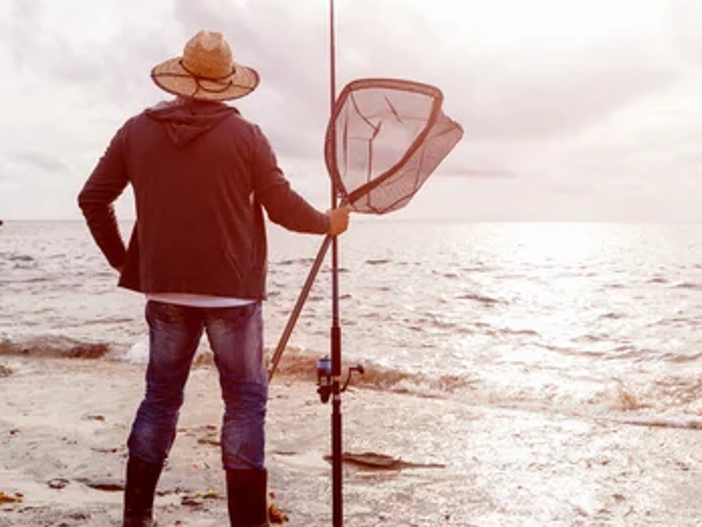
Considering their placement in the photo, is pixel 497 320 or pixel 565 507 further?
pixel 497 320

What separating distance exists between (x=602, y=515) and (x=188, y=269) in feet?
10.3

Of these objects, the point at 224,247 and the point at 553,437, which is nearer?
the point at 224,247

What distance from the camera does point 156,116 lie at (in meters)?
3.48

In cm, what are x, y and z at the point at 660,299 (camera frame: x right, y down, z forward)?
(983, 114, 2269)

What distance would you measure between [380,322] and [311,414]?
30.0 ft

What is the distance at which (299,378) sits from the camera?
10062 mm

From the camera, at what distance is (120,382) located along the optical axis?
9.24 m

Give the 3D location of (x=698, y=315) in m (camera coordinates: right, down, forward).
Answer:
(8.88, 1.33, 18.25)

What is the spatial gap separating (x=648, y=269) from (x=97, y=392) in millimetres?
37932

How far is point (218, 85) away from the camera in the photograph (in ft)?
11.8

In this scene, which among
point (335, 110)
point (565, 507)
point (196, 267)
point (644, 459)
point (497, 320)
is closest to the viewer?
point (196, 267)

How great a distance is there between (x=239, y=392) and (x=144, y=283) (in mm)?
713

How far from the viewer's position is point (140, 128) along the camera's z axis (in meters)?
3.53

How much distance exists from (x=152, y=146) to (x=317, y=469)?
10.2 ft

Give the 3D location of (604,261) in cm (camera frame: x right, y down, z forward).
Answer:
(1849, -18, 5215)

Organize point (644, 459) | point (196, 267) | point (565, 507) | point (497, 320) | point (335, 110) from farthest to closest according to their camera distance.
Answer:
1. point (497, 320)
2. point (644, 459)
3. point (565, 507)
4. point (335, 110)
5. point (196, 267)

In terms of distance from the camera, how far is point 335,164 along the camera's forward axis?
4.00m

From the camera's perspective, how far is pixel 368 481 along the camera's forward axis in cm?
525

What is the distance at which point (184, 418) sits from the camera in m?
7.19

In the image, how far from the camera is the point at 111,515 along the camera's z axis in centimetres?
435

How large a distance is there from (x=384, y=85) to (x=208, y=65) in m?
0.97

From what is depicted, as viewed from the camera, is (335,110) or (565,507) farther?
(565,507)
